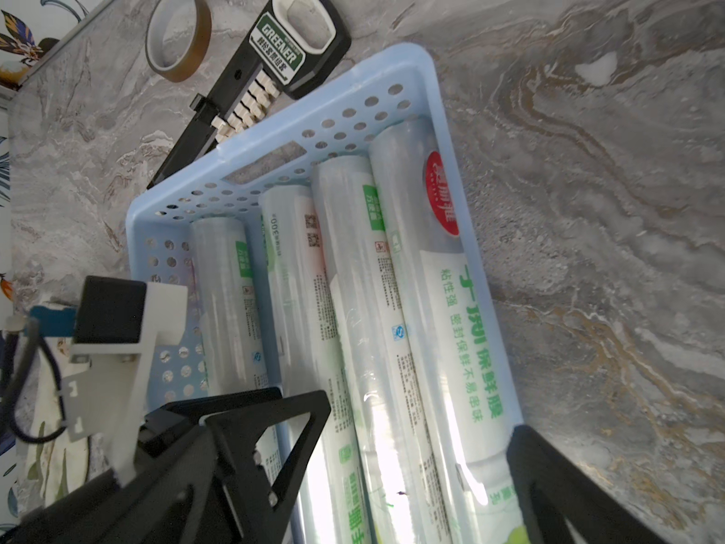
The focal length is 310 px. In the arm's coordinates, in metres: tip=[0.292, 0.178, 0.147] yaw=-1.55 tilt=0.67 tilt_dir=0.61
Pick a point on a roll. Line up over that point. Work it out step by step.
Roll: at (411, 524)
Spot straight below the gripper: (433, 378)
Gap right in the picture: about -0.016 m
Gap up in the picture: about -0.084 m
Picture right, in the arm's axes = (cos(yaw), sin(yaw)) = (cos(-1.55), sin(-1.55)) = (0.021, -1.000)
Picture up, in the arm's axes = (-sin(yaw), cos(yaw)) = (1.000, 0.021)
Move = gap right * picture right + gap up * picture up = -0.016 * (0.021, -1.000) + (-0.084) * (1.000, 0.021) = (-0.084, 0.014) m
Target = tip + move = (0.292, 0.178) + (-0.084, 0.014) = (0.208, 0.192) m
Length of the move = sqrt((-0.084)^2 + 0.014^2) = 0.085 m
Lined up before the move (within 0.02 m)? 0.085 >= 0.02, so no
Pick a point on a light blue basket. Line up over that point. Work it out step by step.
Light blue basket: at (334, 121)
Spot straight below the gripper: (433, 378)
Gap right in the picture: about -0.053 m
Gap up in the picture: about 0.141 m
Picture right, in the arm's axes = (cos(yaw), sin(yaw)) = (cos(-1.55), sin(-1.55)) = (0.021, -1.000)
Picture up, in the arm's axes = (-sin(yaw), cos(yaw)) = (1.000, 0.021)
Move = gap right * picture right + gap up * picture up = -0.053 * (0.021, -1.000) + 0.141 * (1.000, 0.021) = (0.140, 0.056) m
Target = tip + move = (0.292, 0.178) + (0.140, 0.056) = (0.432, 0.234) m
Length of the move = sqrt(0.140^2 + 0.056^2) = 0.151 m
Lined up before the move (within 0.02 m)? 0.151 >= 0.02, so no
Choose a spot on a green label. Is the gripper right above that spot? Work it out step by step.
Green label: at (377, 222)
Spot straight below the gripper: (433, 378)
Gap right in the picture: about -0.039 m
Gap up in the picture: about 0.090 m
Picture right, in the arm's axes = (cos(yaw), sin(yaw)) = (cos(-1.55), sin(-1.55)) = (0.021, -1.000)
Picture up, in the arm's axes = (-sin(yaw), cos(yaw)) = (1.000, 0.021)
Move = gap right * picture right + gap up * picture up = -0.039 * (0.021, -1.000) + 0.090 * (1.000, 0.021) = (0.089, 0.041) m
Target = tip + move = (0.292, 0.178) + (0.089, 0.041) = (0.381, 0.219) m
Length of the move = sqrt(0.089^2 + 0.041^2) = 0.098 m
Lined up (within 0.02 m)? 0.098 >= 0.02, so no
